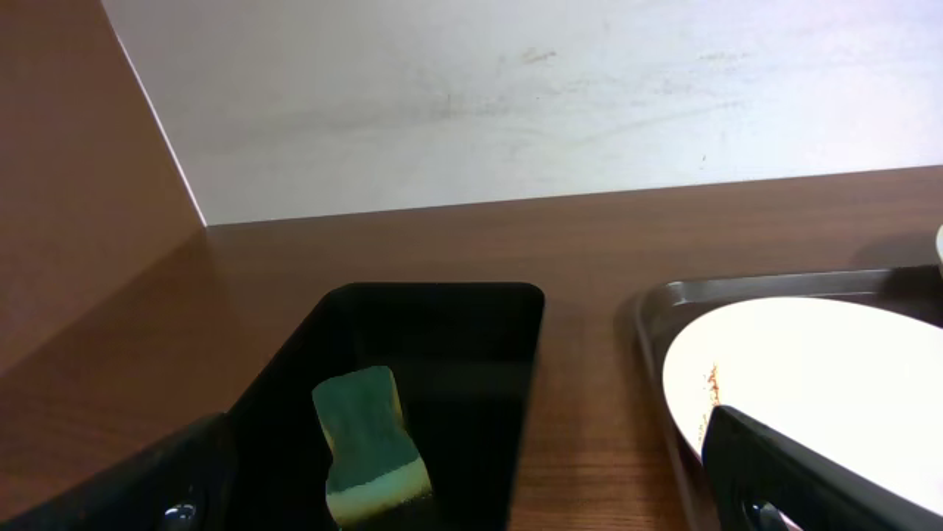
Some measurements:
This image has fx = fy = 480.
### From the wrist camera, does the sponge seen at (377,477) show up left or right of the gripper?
left

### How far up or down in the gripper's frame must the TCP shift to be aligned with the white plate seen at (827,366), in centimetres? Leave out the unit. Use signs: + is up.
-12.1

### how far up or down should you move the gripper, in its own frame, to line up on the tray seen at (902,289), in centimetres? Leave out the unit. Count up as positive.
-10.1

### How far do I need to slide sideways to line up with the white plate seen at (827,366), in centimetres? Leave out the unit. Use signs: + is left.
-22.9

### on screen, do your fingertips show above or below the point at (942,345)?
Below

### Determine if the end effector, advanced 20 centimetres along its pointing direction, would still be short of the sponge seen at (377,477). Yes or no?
No

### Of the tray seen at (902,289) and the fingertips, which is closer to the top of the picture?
The tray seen at (902,289)

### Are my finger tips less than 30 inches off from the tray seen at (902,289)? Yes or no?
Yes

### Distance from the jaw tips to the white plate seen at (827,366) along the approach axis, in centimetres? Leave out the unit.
17.7

